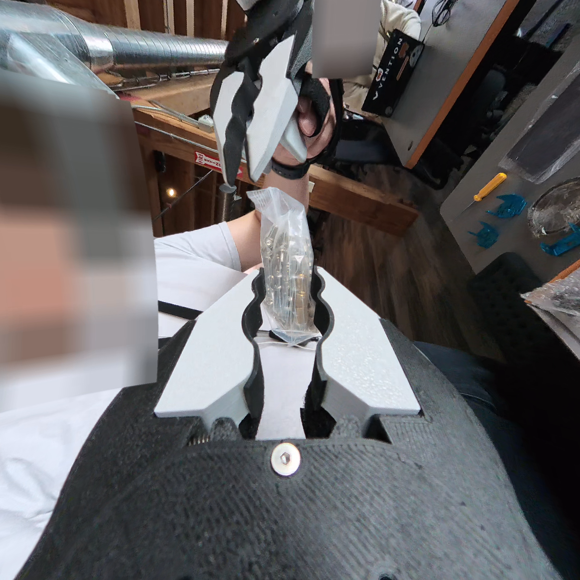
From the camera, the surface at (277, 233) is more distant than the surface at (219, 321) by 4 centimetres.
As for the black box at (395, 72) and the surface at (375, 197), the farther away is the surface at (375, 197).
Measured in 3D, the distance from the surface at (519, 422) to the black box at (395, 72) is 157 centimetres.
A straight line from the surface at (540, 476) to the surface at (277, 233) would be 43 centimetres long.
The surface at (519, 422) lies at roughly 35 centimetres from the camera.
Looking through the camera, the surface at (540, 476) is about 29 centimetres away.
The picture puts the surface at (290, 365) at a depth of 33 centimetres.
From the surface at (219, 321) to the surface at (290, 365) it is 25 centimetres.
